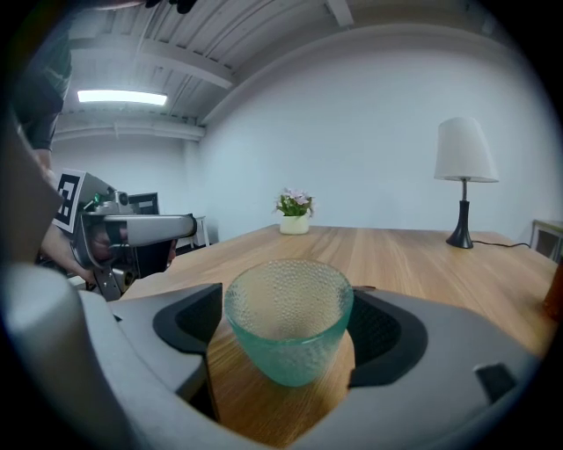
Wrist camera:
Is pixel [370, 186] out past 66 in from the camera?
No
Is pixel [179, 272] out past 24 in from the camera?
No
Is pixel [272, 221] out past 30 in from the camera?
Yes
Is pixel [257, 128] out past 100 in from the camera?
No
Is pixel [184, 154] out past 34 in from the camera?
Yes
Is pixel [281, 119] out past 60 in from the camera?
No
